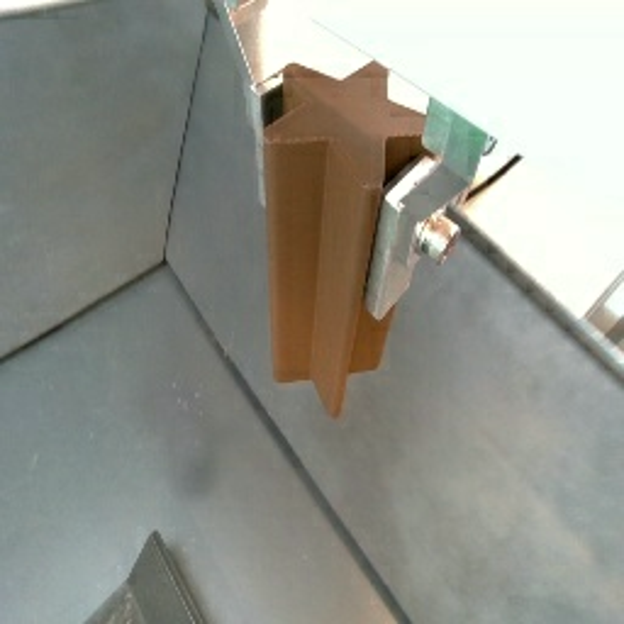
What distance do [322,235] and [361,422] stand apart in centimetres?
20.2

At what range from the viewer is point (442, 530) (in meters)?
0.289

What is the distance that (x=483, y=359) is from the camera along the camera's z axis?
0.287 metres

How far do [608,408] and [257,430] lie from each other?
275mm

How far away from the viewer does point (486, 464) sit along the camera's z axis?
0.281 metres

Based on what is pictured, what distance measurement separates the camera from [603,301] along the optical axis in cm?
31.6

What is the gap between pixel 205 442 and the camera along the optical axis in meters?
0.352

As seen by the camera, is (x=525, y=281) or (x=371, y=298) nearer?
(x=371, y=298)

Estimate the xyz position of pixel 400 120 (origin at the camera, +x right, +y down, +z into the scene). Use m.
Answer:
(0.032, -0.048, 0.125)

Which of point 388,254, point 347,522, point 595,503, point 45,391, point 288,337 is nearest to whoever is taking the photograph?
point 388,254

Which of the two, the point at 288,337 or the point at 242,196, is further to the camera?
the point at 242,196

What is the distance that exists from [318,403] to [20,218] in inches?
12.20

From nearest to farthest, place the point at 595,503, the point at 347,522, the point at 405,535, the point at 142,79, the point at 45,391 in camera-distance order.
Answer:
the point at 595,503 < the point at 405,535 < the point at 347,522 < the point at 45,391 < the point at 142,79

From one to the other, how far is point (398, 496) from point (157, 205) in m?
0.341

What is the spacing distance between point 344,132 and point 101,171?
1.194 feet

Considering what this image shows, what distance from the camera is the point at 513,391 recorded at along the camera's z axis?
0.911 feet

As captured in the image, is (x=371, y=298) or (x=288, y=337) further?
(x=288, y=337)

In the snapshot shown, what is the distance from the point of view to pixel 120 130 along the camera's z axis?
1.327 ft

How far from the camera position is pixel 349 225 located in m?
0.128

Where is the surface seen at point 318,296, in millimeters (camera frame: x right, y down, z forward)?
(6, -6, 163)

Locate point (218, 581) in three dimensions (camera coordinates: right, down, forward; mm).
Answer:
(-68, 158, 300)

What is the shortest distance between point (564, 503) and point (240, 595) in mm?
242

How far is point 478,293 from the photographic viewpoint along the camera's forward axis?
292 millimetres
